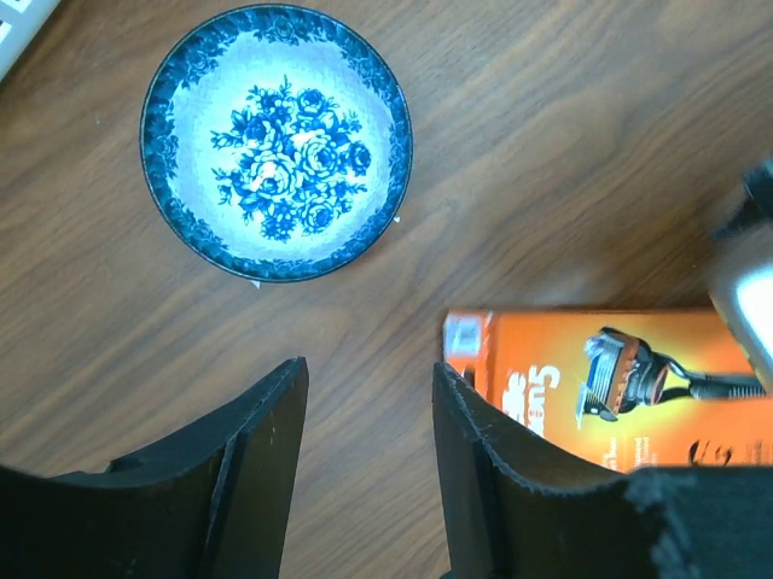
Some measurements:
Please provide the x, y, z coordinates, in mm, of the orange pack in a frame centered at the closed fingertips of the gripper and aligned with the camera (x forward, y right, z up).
(113, 140, -30)

